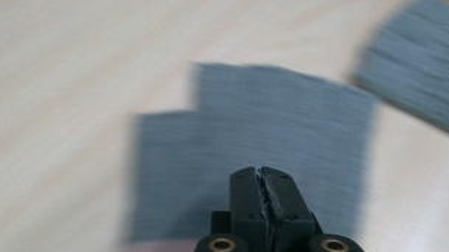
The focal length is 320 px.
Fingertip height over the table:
4.6 cm
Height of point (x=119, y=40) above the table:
0.0 cm
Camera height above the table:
15.2 cm
